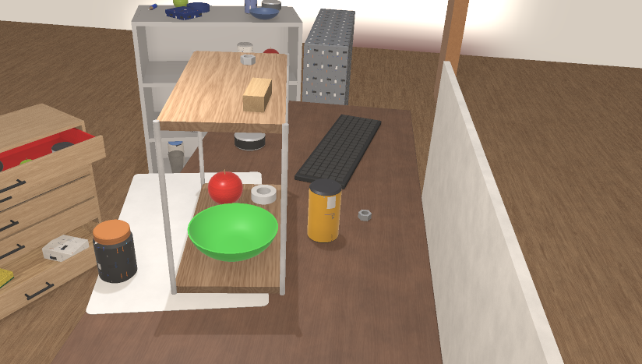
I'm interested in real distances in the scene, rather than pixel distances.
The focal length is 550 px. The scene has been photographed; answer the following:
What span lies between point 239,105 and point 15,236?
1.679 metres

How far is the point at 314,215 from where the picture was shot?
111.1 centimetres

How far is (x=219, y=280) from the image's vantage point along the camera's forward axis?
99.6 cm

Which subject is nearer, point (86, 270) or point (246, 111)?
point (246, 111)

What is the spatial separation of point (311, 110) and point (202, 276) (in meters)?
0.892

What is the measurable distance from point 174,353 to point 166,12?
5.415 feet

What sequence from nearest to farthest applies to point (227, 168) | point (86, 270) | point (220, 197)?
point (220, 197) < point (227, 168) < point (86, 270)

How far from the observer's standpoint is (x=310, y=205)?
1.111 meters

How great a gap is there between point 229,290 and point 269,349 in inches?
6.06

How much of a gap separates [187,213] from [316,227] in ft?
0.987

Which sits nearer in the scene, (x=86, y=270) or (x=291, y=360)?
(x=291, y=360)

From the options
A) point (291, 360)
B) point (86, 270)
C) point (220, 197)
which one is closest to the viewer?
point (291, 360)

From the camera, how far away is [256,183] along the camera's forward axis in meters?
1.344

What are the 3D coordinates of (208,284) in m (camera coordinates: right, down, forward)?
(-0.203, 0.184, 0.988)

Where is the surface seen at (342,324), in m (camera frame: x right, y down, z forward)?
(0.036, 0.244, 0.938)

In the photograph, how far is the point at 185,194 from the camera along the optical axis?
1.283 m

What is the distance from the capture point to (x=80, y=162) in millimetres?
2130

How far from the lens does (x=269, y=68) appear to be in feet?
3.494

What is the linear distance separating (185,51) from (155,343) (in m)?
1.816

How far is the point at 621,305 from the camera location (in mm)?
2294

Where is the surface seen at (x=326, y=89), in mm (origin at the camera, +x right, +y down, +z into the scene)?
(22, -362, 2138)

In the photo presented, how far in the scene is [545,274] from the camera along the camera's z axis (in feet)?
8.031
